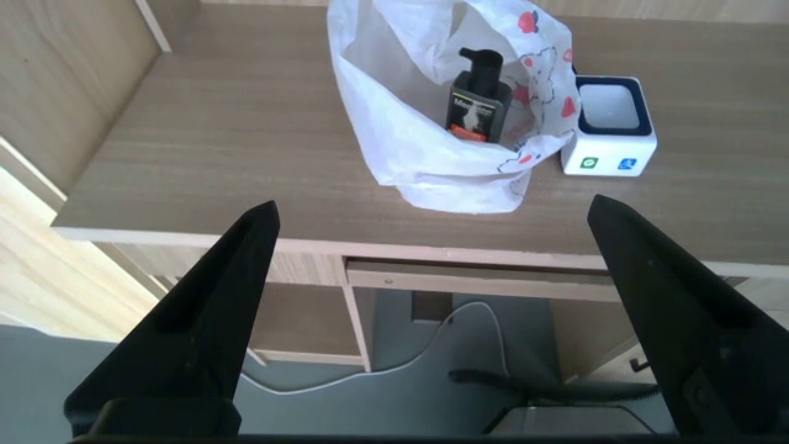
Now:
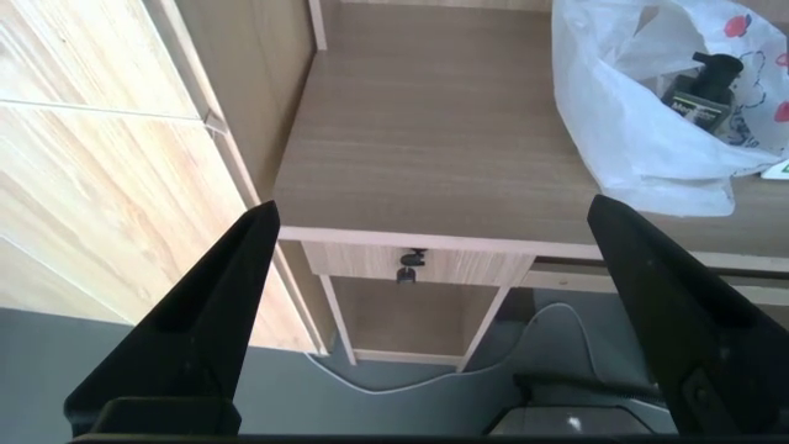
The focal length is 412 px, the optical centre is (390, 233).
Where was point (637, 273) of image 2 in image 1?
on the gripper
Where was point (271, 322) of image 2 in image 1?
hidden
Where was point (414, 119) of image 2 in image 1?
[235, 119]
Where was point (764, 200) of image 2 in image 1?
[561, 195]
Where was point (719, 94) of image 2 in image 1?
[491, 90]
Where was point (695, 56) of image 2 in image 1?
[462, 51]
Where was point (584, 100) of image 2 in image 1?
[347, 98]
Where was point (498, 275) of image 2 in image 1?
[320, 275]
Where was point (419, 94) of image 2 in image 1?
[249, 94]
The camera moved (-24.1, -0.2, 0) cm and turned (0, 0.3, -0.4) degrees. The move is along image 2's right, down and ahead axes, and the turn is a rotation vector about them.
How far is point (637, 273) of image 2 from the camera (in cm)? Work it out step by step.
In image 1: it moves with the camera, so can't triangulate
Depth: about 10.2 cm
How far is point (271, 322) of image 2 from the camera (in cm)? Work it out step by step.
In image 1: hidden, so can't triangulate
Depth: about 85.5 cm
